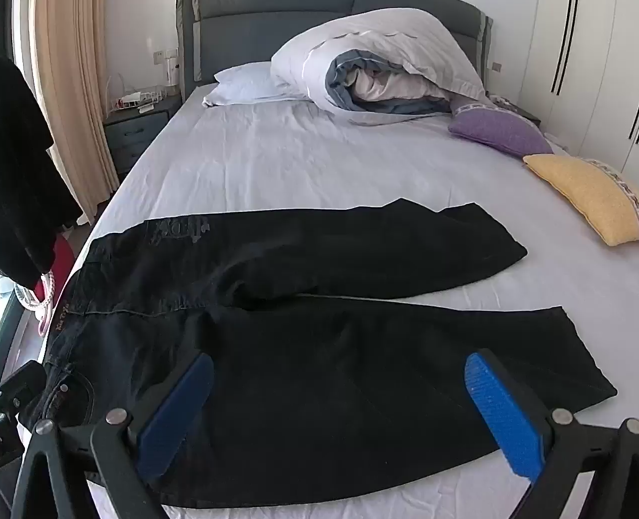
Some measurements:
Q1. Is the purple cushion @ x=498, y=129 at less than 200 centimeters from the camera? Return a boolean.
A1. true

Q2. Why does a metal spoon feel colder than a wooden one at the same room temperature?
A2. Metal conducts heat away from your hand faster than wood does.

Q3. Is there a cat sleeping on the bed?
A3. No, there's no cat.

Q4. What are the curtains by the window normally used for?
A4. Blocking light and giving privacy.

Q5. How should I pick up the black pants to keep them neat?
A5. Hold them by the waistband.

